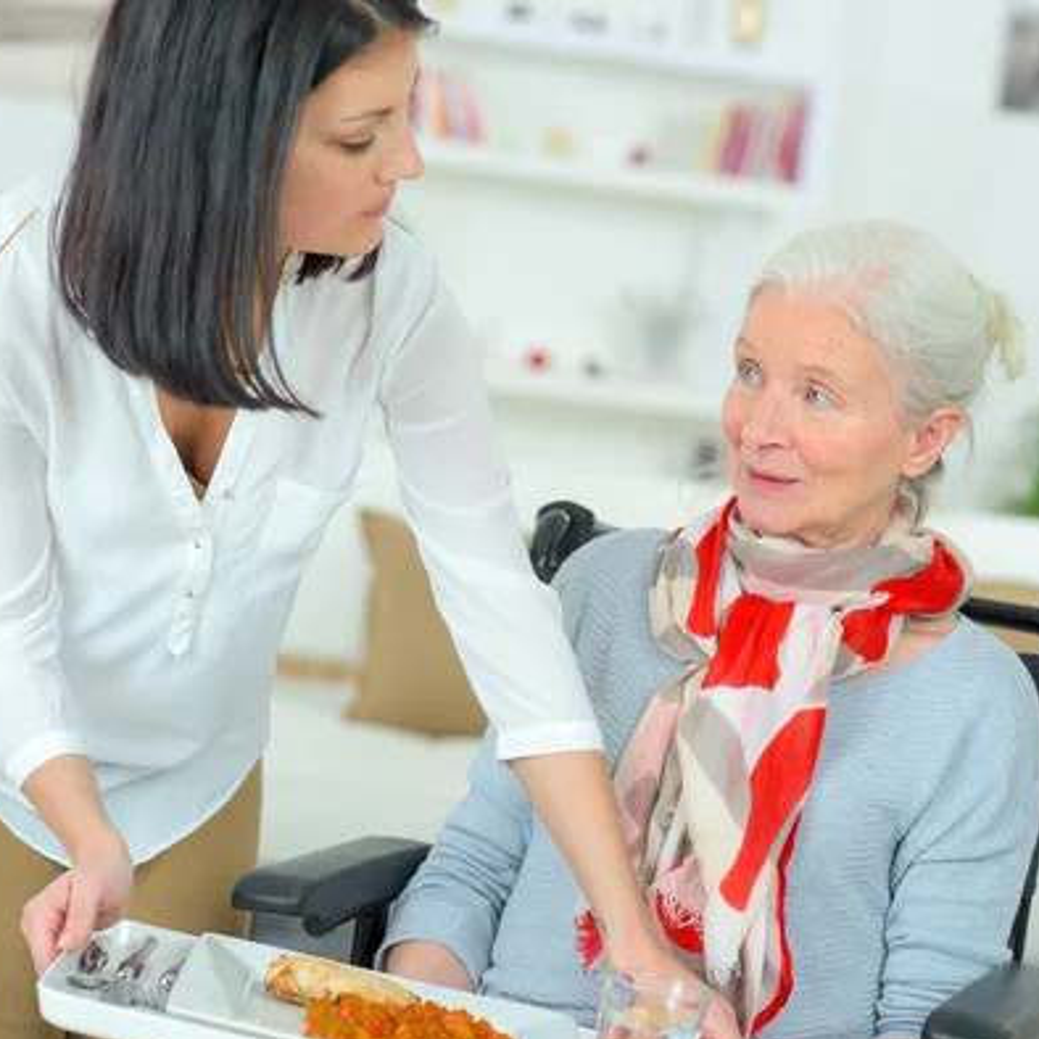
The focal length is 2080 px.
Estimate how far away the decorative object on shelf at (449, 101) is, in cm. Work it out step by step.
Edge pixels: (449, 70), (449, 141)
Real size ≈ 18.3 cm
Size in the image = 141 − 70 = 71 px
Depth = focal length × real size / size in the image = 2080 × 18.3 / 71 = 536.1 cm
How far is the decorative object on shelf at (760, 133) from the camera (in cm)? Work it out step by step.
Edge pixels: (714, 141), (803, 141)
Real size ≈ 23.0 cm
Size in the image = 803 − 714 = 89 px
Depth = focal length × real size / size in the image = 2080 × 23.0 / 89 = 537.5 cm
